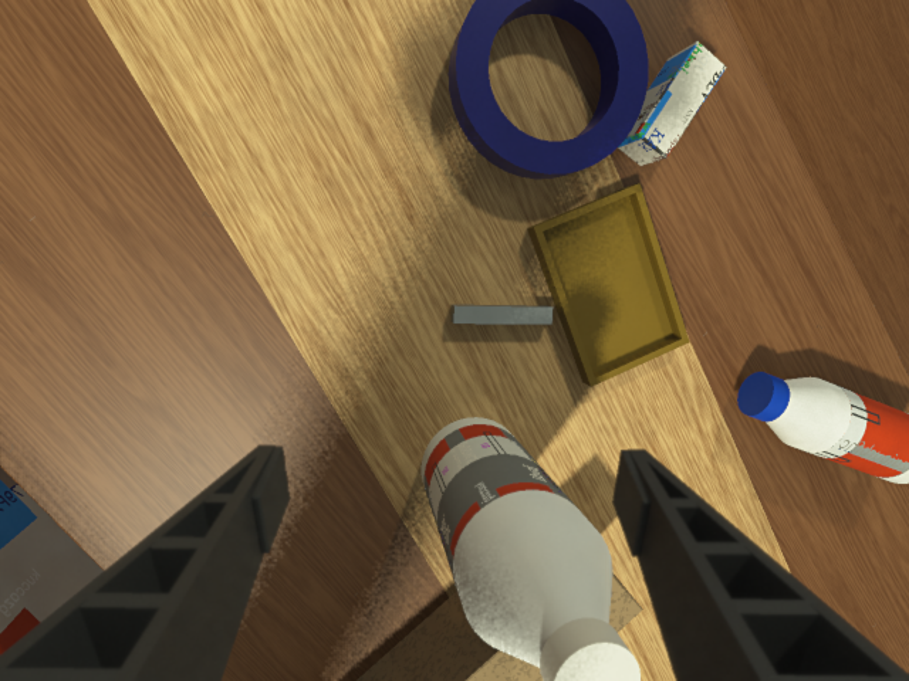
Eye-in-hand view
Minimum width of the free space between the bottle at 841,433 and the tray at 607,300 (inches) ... 2.0
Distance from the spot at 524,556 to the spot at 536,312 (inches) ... 6.6
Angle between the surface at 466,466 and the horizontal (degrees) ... 90
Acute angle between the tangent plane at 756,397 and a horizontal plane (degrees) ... 90
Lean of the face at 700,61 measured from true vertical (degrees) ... 90
